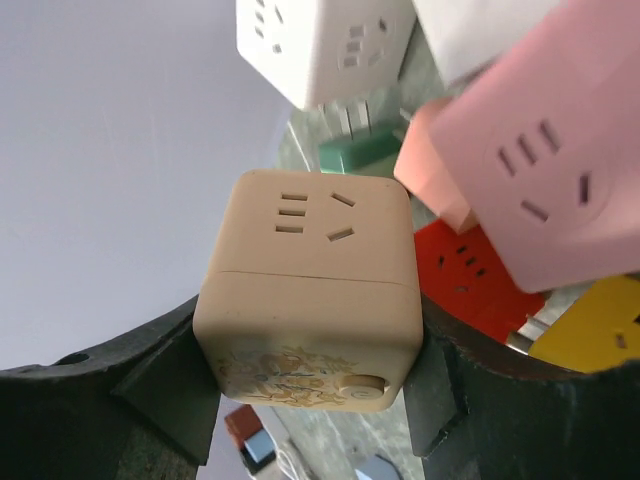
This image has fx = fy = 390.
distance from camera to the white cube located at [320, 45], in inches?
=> 5.9
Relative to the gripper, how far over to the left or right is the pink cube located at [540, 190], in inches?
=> right by 2.3
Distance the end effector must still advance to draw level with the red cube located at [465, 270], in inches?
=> 0.6
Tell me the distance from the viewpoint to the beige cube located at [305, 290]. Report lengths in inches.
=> 3.9
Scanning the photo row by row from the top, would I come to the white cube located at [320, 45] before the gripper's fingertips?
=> yes
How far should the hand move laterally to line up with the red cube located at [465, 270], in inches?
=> right by 2.5
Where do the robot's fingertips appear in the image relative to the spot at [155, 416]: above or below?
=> above
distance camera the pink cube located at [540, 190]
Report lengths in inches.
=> 3.8
